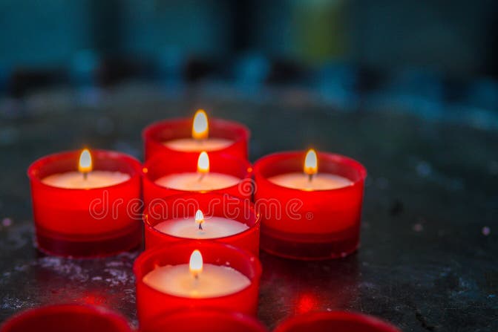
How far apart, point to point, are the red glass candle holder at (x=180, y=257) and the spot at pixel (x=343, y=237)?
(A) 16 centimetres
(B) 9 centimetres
B
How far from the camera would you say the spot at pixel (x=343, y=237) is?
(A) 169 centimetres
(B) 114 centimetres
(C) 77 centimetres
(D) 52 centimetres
D
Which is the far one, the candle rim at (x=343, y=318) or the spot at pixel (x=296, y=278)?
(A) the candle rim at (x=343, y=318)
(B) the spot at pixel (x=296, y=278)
B
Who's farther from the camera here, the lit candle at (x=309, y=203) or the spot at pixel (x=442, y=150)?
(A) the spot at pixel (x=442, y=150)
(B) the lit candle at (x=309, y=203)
A
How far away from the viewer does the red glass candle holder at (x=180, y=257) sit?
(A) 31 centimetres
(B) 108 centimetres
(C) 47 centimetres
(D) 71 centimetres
C
